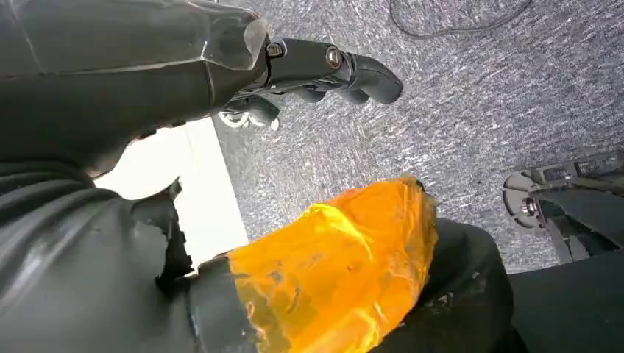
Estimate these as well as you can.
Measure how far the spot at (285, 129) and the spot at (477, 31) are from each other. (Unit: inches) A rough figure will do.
18 in

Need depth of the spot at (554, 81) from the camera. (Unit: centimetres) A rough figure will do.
43 cm

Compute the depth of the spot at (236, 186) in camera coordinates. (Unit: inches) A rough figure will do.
40 in

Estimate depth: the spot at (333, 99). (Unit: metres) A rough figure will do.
0.68 m

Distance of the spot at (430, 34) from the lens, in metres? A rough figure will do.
0.51 m

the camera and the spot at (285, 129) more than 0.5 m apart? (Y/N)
Y

